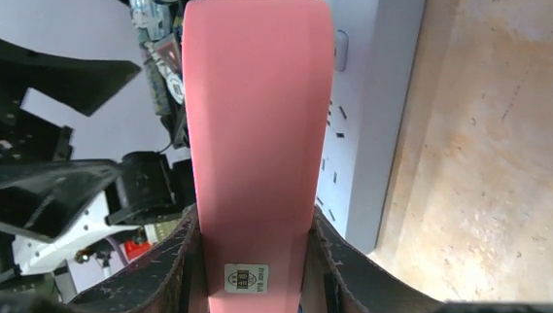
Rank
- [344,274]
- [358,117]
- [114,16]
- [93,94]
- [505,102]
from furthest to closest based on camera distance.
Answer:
[114,16] → [93,94] → [358,117] → [505,102] → [344,274]

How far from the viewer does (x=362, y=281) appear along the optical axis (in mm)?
81

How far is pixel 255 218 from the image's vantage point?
111mm

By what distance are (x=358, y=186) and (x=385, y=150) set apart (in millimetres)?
24

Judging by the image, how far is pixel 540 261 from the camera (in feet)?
0.520

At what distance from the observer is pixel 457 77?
0.172 m

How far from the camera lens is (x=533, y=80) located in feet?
0.468

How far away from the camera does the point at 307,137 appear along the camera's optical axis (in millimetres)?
96

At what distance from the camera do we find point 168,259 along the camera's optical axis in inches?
3.67

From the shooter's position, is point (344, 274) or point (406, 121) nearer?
point (344, 274)

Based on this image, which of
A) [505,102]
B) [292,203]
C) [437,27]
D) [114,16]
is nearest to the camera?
[292,203]

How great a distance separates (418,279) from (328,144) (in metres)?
0.090

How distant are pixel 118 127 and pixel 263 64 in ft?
2.570

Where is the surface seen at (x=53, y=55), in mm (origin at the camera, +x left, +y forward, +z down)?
(171, 317, -77)

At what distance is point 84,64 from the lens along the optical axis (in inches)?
12.45

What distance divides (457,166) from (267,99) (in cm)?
12.7

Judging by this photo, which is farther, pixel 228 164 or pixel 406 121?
pixel 406 121

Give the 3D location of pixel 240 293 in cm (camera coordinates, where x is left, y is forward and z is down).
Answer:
(1.1, 13.0, 4.2)

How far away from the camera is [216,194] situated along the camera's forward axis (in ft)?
0.347

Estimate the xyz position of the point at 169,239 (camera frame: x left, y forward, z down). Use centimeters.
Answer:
(2.7, 10.7, 2.1)

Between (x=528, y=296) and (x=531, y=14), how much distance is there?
109 mm

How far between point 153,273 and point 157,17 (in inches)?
14.67
